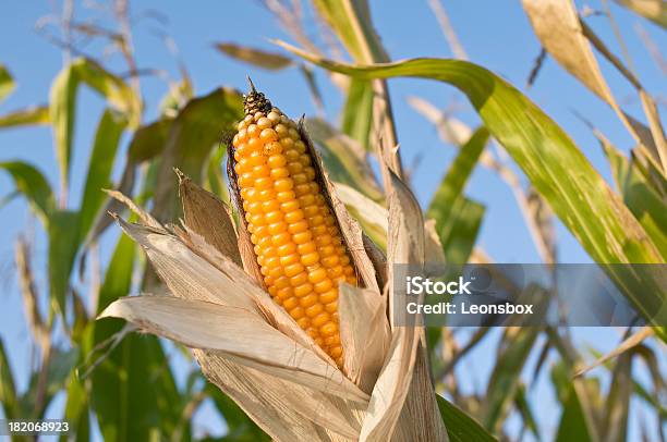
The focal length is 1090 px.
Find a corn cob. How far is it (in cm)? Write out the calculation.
Pixel: (291, 222)
Edge pixels: (250, 83), (339, 364)
Size in pixels = √((339 − 250)² + (364 − 83)²) = 295 px
True size ≈ 14.5 cm
Distance from the camera = focal length × true size / size in pixels = 1090 × 14.5 / 295 = 53.6 cm
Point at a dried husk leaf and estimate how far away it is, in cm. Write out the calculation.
Pixel: (233, 340)
Edge pixels: (116, 301), (366, 396)
Size in pixels = √((366 − 116)² + (396 − 301)²) = 267 px
True size ≈ 12.3 cm
Distance from the camera = focal length × true size / size in pixels = 1090 × 12.3 / 267 = 50.2 cm
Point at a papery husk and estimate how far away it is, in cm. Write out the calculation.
Pixel: (208, 218)
Edge pixels: (174, 170), (241, 265)
Size in pixels = √((241 − 174)² + (265 − 170)²) = 116 px
True size ≈ 6.1 cm
Distance from the camera = focal length × true size / size in pixels = 1090 × 6.1 / 116 = 57.3 cm
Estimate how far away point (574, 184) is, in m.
0.691
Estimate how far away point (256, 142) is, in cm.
53.8
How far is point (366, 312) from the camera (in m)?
0.497
